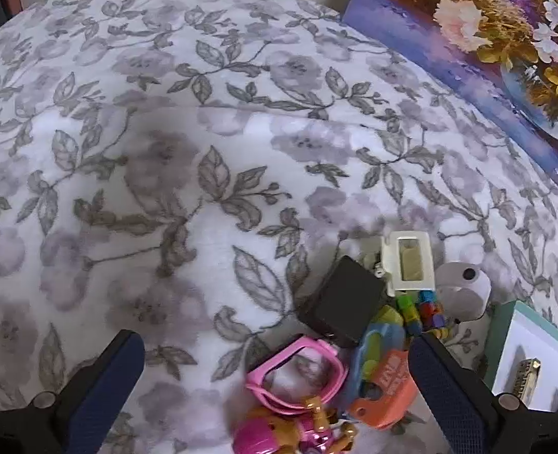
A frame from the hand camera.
Query: closer one? pixel (261, 161) / pixel (305, 328)
Result: pixel (305, 328)
Query: How far from the camera would you say pixel (260, 264) is, in inches?
Result: 9.0
Query: Depth reading at pixel (482, 35), in inches?
Result: 11.8
Query: does pixel (261, 15) sit closer to the lens than pixel (156, 267) does
Result: nope
